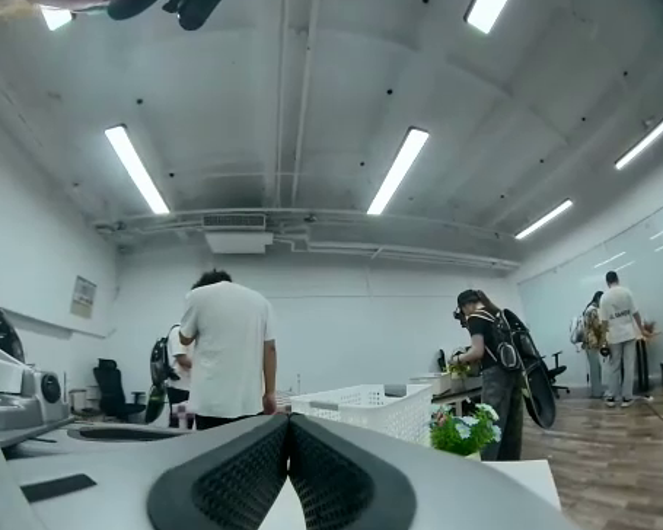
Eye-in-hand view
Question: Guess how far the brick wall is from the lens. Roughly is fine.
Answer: No brick wall in this image.

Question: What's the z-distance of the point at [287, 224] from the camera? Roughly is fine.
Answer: 3.1 m.

